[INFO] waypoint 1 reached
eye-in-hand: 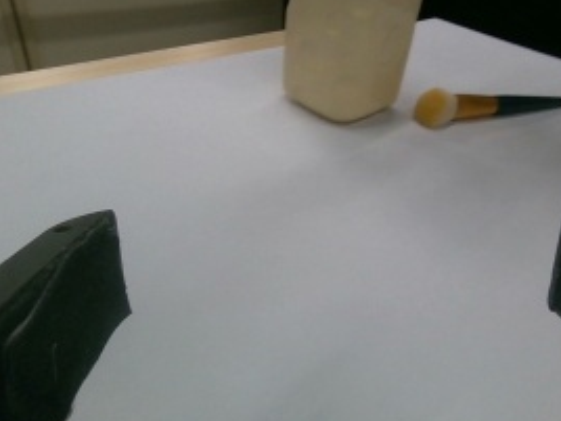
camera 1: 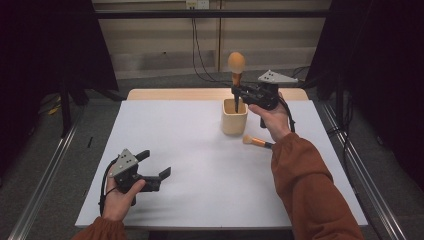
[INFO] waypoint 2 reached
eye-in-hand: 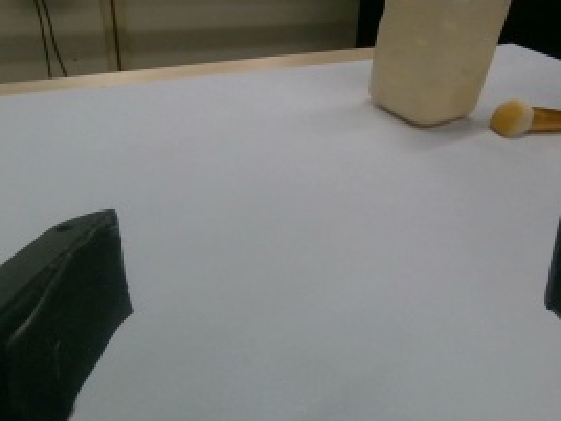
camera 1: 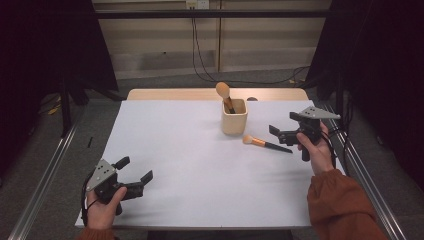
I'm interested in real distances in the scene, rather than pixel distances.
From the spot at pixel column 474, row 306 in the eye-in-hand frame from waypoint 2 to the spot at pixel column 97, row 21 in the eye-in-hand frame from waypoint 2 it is 145.3 cm.
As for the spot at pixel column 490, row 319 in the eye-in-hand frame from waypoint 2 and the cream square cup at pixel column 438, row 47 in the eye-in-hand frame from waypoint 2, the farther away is the cream square cup at pixel column 438, row 47 in the eye-in-hand frame from waypoint 2.
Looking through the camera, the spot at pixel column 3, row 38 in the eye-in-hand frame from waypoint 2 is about 124.7 cm away.
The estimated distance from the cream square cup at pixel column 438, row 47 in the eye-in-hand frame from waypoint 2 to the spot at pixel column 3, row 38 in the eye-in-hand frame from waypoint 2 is 131.5 cm.
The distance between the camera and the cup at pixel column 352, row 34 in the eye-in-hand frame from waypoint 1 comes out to 31.0 cm.
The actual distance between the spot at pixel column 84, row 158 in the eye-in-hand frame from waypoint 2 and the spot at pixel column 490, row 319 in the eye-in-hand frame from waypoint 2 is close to 26.5 cm.
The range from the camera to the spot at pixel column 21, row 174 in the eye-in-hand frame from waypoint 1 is 27.5 cm.
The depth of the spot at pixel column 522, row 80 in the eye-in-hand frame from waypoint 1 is 47.7 cm.
